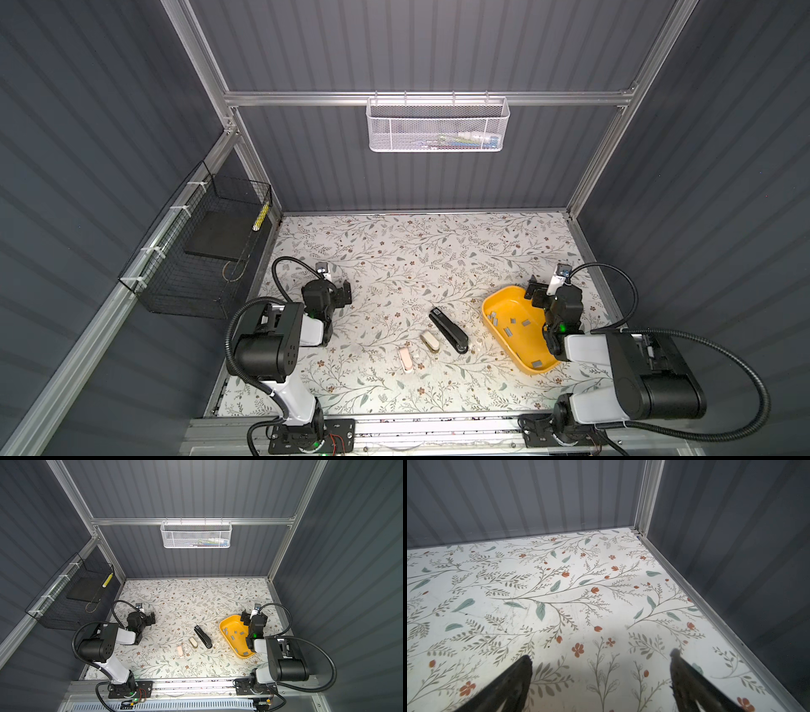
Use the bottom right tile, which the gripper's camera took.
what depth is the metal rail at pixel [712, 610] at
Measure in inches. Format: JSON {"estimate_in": 10.4}
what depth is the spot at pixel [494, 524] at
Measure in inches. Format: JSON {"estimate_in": 15.6}
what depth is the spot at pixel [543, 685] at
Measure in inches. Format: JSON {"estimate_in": 6.5}
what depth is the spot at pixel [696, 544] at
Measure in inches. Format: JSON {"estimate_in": 11.8}
